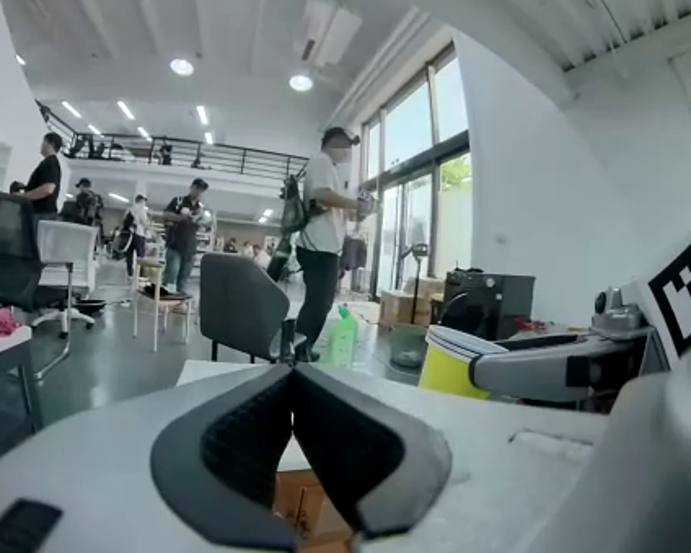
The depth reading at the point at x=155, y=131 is 442 cm.
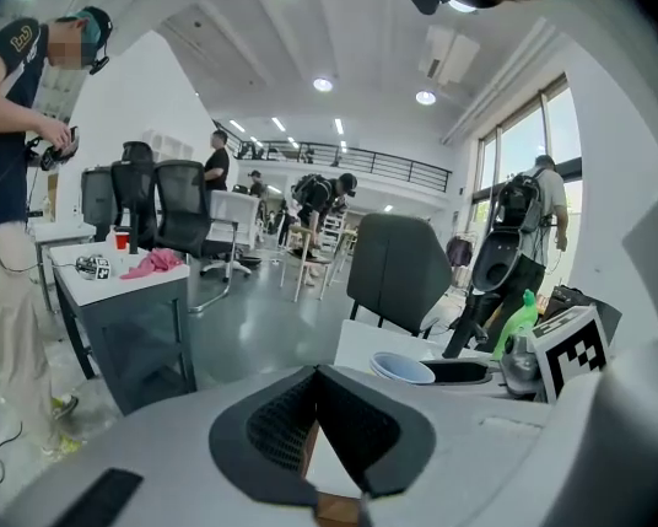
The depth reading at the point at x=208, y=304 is 118 cm.
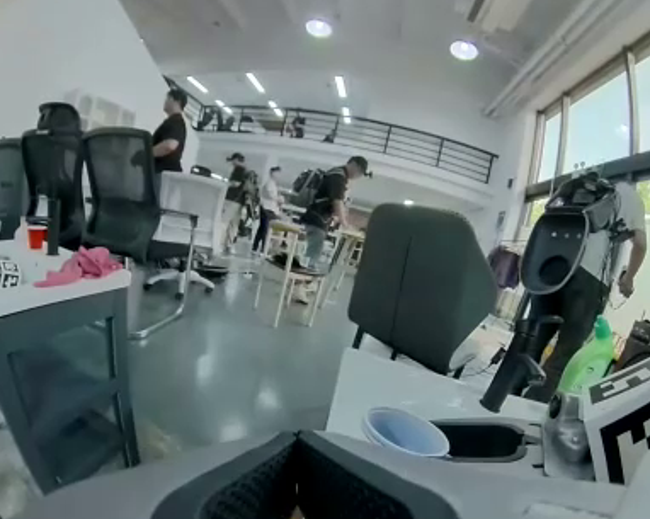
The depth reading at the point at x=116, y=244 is 98 cm.
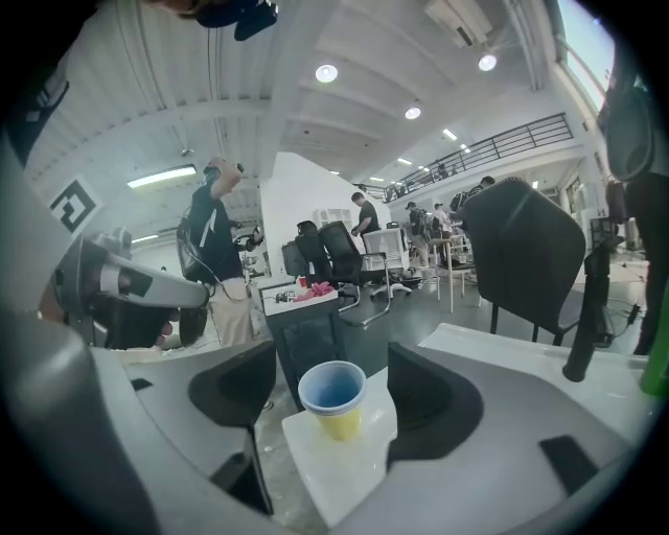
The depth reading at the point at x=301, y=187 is 345 cm.
